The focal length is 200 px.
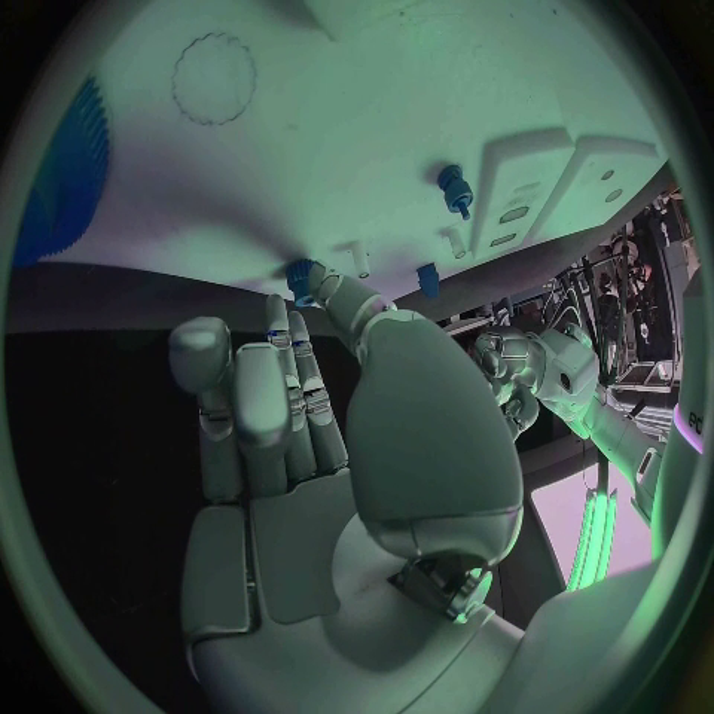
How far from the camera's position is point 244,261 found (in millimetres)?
104

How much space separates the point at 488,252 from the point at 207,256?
230mm

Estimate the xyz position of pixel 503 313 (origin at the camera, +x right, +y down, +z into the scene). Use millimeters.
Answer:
(1067, -245, 1152)

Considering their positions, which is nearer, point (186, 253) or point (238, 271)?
point (186, 253)

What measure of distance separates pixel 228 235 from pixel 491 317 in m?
1.674

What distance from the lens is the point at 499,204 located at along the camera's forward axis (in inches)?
3.65

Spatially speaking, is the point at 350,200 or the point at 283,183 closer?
the point at 283,183

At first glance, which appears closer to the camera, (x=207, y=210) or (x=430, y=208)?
(x=207, y=210)

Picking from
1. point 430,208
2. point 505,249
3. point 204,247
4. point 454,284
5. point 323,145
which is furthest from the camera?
point 454,284

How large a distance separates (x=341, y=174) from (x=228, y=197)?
4.8 cm

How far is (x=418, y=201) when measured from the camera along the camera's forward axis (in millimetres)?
98

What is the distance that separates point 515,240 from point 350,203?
166 mm

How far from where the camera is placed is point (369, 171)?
0.074 m

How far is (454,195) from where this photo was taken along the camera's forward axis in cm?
7.9

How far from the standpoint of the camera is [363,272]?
12.8 cm

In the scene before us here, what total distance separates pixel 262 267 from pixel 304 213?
45mm

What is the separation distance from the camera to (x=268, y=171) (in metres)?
0.061

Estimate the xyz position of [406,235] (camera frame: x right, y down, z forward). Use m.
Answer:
(0.040, -0.069, 0.130)

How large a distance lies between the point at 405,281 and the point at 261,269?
0.515 ft

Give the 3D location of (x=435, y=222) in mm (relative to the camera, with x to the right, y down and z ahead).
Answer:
(58, -75, 120)

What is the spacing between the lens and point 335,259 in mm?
137

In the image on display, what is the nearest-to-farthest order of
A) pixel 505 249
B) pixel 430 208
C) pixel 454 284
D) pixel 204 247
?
pixel 204 247, pixel 430 208, pixel 505 249, pixel 454 284

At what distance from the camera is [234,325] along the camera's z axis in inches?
7.79
